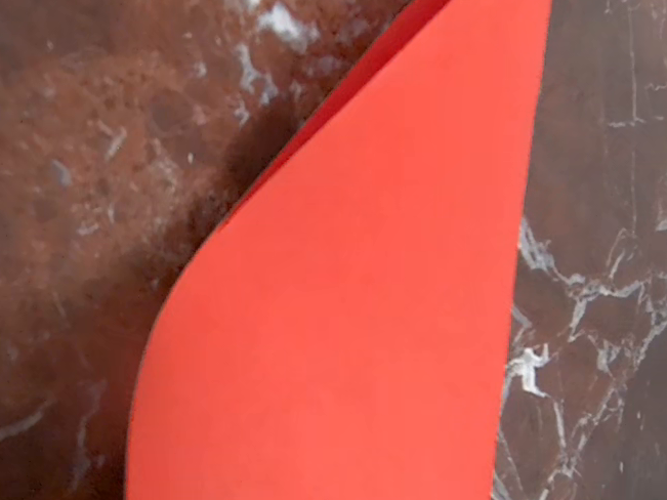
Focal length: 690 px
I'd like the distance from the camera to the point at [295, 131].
About 122 mm.
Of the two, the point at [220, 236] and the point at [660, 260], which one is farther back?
The point at [660, 260].
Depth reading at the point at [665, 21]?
About 262 mm.
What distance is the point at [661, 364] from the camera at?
About 271 mm.
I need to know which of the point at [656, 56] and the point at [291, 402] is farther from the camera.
The point at [656, 56].
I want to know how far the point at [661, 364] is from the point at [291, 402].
About 193 mm.
